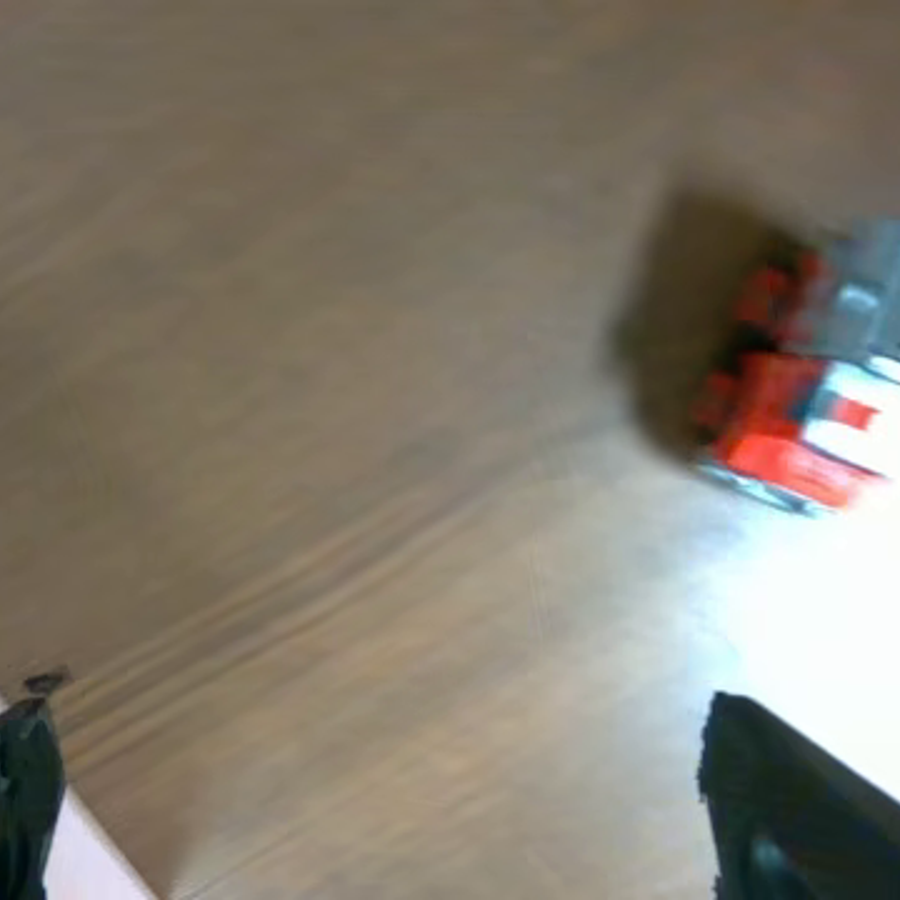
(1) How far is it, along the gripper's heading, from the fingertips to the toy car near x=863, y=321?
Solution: 18.4 cm.
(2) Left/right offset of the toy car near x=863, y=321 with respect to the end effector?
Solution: 16.2 cm right.
